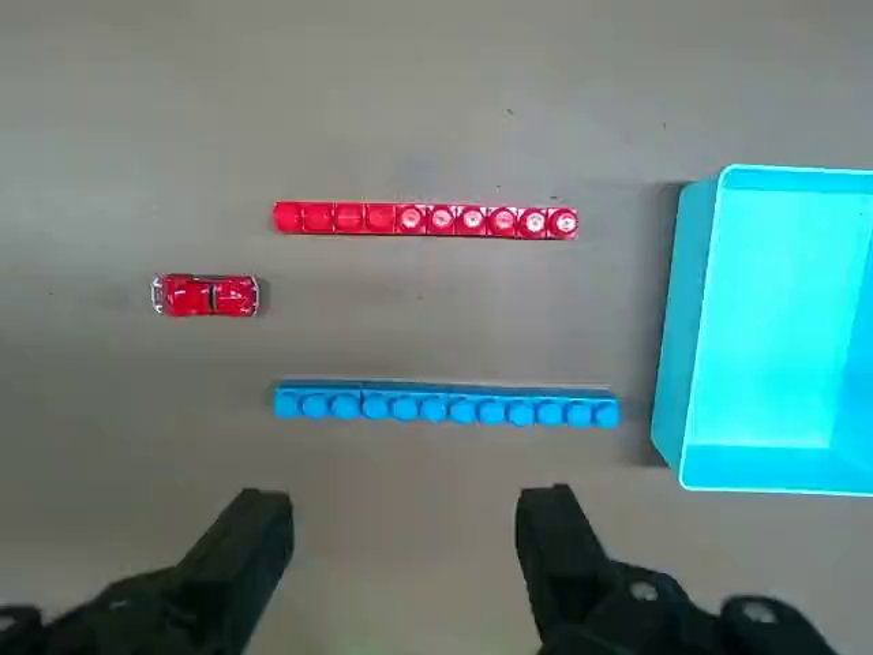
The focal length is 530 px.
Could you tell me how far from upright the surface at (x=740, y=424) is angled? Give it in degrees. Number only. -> 89
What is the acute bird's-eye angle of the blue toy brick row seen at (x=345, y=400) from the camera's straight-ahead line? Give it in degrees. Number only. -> 84
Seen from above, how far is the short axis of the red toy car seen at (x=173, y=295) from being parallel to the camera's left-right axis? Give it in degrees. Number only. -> 86
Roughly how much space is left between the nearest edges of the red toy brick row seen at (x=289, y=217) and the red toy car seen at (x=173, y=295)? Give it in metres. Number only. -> 0.064
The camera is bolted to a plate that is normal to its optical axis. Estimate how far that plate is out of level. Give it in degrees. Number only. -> 10
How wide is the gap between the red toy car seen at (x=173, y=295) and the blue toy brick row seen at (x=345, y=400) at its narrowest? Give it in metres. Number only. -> 0.082
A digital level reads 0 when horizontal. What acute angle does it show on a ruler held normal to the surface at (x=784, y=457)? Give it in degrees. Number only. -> 8
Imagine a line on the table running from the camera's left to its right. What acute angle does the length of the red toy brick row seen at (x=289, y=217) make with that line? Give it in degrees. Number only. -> 1
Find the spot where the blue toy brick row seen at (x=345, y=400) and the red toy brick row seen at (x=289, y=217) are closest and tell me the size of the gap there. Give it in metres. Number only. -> 0.162
